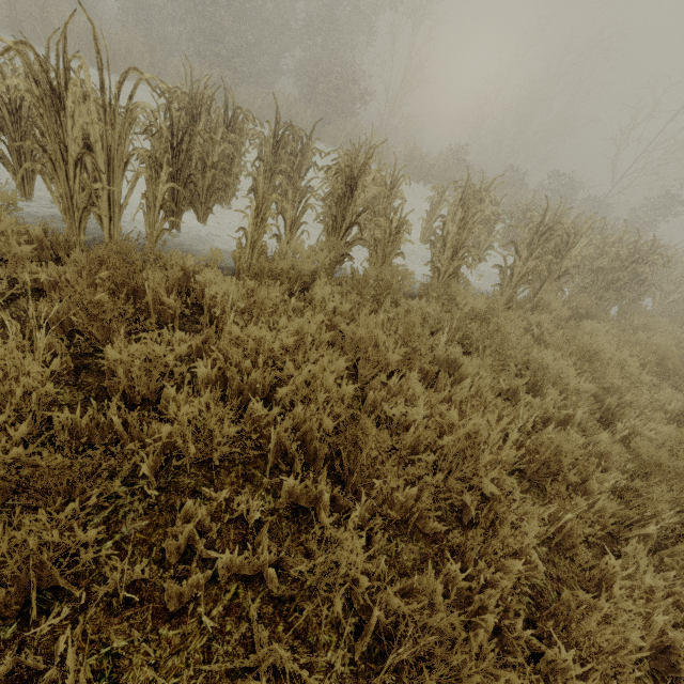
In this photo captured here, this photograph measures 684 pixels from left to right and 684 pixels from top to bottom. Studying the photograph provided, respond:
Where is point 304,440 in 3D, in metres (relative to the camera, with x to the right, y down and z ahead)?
(-0.27, 0.71, 2.44)

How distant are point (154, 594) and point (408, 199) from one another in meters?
15.8

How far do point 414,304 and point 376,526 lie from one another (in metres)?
3.22

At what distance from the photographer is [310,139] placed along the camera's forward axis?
7469mm

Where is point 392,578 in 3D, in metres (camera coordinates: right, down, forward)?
(0.29, 1.36, 1.97)

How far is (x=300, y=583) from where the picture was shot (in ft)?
6.17

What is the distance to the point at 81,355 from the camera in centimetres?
264

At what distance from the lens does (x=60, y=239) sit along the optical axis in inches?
138

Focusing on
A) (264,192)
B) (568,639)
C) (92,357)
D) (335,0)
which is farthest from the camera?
(335,0)

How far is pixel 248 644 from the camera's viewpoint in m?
1.61

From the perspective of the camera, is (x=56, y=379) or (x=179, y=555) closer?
(x=179, y=555)

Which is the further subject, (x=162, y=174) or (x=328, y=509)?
(x=162, y=174)

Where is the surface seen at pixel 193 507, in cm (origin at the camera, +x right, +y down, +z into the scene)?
(-80, 89, 185)

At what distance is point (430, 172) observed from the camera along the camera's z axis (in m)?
19.1

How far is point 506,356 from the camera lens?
167 inches

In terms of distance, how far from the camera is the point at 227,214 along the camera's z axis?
6480 millimetres

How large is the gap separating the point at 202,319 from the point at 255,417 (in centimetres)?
132

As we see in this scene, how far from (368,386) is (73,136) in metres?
3.59

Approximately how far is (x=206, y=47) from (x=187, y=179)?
19679mm

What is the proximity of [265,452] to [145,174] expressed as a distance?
3284 millimetres

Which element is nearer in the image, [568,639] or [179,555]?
[179,555]

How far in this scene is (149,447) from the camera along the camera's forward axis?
208 cm

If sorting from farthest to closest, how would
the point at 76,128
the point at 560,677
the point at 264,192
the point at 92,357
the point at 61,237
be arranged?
the point at 264,192
the point at 61,237
the point at 76,128
the point at 92,357
the point at 560,677
